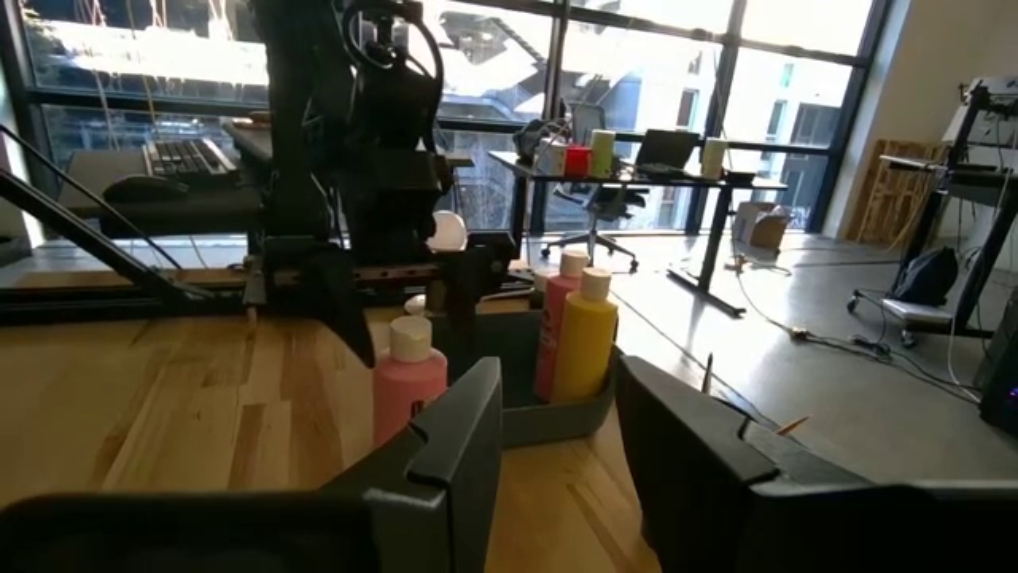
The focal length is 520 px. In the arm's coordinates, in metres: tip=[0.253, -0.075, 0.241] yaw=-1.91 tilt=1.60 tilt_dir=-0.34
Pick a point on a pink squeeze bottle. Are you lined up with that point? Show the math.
Pink squeeze bottle: at (563, 284)
Where the gripper would land if lowered vertically: below the picture
Error right in the picture ~ 0.041 m
Error up in the picture ~ 0.382 m
Picture right, in the arm's axes = (cos(yaw), sin(yaw)) = (cos(-1.91), sin(-1.91)) = (-0.333, -0.943)
Picture up, in the arm's axes = (-sin(yaw), cos(yaw)) = (0.943, -0.333)
Move = error right * picture right + error up * picture up = 0.041 * (-0.333, -0.943) + 0.382 * (0.943, -0.333) = (0.347, -0.166) m
Goal = tip + move = (0.253, -0.075) + (0.347, -0.166) = (0.600, -0.241) m
Length of the move = sqrt(0.347**2 + (-0.166)**2) = 0.385 m
Lined up (within 0.02 m)? 0.385 >= 0.02, so no
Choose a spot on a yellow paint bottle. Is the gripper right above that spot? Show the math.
Yellow paint bottle: at (584, 336)
Where the gripper would land if lowered vertically: below the picture
Error right in the picture ~ 0.061 m
Error up in the picture ~ 0.333 m
Picture right, in the arm's axes = (cos(yaw), sin(yaw)) = (cos(-1.91), sin(-1.91)) = (-0.333, -0.943)
Picture up, in the arm's axes = (-sin(yaw), cos(yaw)) = (0.943, -0.333)
Move = error right * picture right + error up * picture up = 0.061 * (-0.333, -0.943) + 0.333 * (0.943, -0.333) = (0.294, -0.168) m
Goal = tip + move = (0.253, -0.075) + (0.294, -0.168) = (0.547, -0.243) m
Length of the move = sqrt(0.294**2 + (-0.168)**2) = 0.339 m
Lined up (within 0.02 m)? 0.339 >= 0.02, so no
